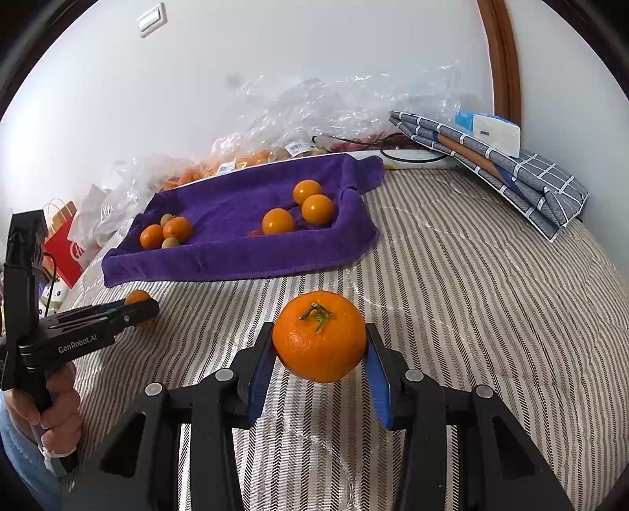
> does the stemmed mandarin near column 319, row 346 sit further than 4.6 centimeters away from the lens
Yep.
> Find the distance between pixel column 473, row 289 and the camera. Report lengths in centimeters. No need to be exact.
16
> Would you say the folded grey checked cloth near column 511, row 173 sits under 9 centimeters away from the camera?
Nope.
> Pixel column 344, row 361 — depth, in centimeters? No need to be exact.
10
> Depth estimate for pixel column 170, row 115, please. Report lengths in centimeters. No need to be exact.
43
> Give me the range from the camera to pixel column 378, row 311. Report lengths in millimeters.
164
